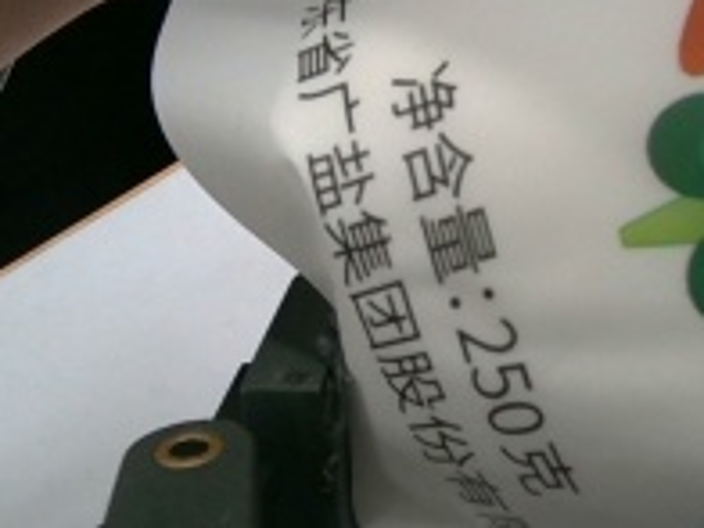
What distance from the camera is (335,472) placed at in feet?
0.255

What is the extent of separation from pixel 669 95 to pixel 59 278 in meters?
0.369

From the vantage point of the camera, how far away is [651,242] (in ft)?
0.200

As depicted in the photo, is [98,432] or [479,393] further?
[98,432]

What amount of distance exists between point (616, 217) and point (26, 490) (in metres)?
0.258

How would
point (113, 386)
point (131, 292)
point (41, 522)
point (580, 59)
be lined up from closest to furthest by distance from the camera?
1. point (580, 59)
2. point (41, 522)
3. point (113, 386)
4. point (131, 292)

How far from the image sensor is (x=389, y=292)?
70 mm

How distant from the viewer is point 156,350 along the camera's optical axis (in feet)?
1.036

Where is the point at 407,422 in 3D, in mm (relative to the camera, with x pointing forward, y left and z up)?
(73, -5, -15)

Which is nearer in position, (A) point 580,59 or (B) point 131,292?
(A) point 580,59

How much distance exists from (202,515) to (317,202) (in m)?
0.028

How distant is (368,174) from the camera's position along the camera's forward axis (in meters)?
0.069

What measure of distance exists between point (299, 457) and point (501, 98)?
0.040 metres

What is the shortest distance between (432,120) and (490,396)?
0.081 ft

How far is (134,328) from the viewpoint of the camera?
1.094 feet

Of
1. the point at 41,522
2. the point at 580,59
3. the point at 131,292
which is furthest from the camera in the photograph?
the point at 131,292

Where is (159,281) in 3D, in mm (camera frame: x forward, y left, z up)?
(359, 84, -8)

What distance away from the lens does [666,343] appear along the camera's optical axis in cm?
6.2

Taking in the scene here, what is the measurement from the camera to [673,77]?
5.9 centimetres

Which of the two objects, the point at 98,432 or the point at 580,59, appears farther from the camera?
the point at 98,432

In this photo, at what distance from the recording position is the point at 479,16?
0.213 ft

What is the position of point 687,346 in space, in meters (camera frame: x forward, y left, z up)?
(0.061, -0.028, -0.007)
